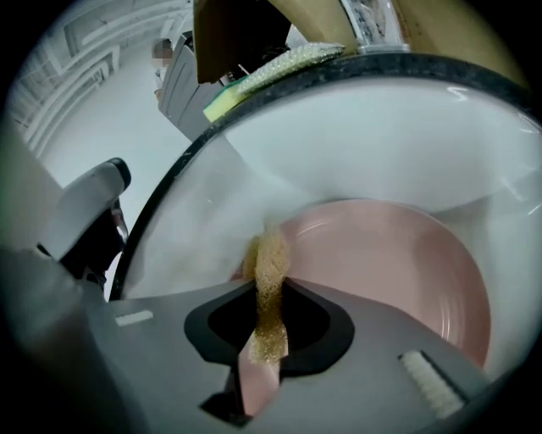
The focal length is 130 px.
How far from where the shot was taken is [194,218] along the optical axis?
0.514ft

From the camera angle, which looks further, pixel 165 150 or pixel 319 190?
pixel 165 150

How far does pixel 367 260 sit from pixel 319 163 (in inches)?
4.80

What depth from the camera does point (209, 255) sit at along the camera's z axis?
0.15m

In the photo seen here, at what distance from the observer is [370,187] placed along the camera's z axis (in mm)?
116

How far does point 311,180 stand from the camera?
157 millimetres

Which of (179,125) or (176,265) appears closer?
(176,265)

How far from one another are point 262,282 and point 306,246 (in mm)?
72

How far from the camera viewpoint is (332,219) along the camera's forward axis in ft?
0.47

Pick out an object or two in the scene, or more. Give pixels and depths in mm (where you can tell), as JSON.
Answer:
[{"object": "thin yellow sponge", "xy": [269, 275], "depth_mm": 96}, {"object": "pink plate", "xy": [398, 279]}]

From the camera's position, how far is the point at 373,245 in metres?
0.12

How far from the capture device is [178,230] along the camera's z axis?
146mm

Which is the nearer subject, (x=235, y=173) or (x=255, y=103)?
(x=255, y=103)

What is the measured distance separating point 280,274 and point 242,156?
0.570ft

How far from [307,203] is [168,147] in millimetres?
909

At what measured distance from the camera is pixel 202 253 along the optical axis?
6.06 inches

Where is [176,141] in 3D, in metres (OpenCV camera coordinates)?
(-0.595, -0.456, 0.628)

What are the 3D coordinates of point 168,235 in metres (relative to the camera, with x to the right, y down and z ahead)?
(-0.136, 0.027, 0.140)
